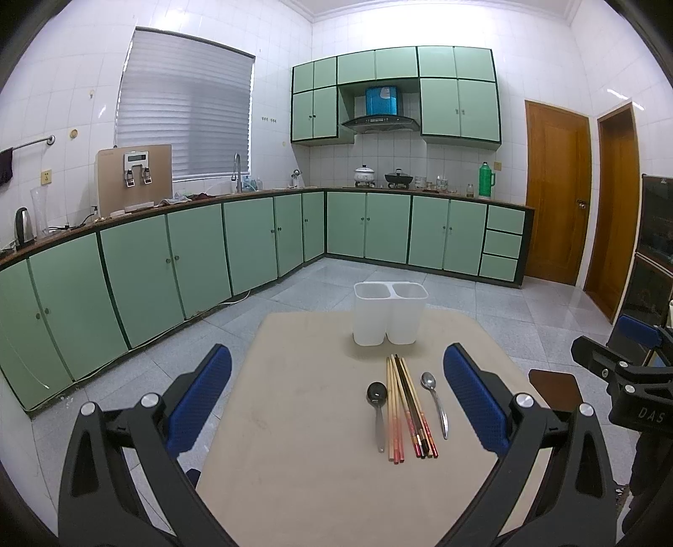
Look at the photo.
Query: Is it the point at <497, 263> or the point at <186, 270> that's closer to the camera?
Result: The point at <186, 270>.
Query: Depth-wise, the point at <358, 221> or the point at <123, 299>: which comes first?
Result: The point at <123, 299>.
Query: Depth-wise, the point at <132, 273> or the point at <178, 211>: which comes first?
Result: The point at <132, 273>.
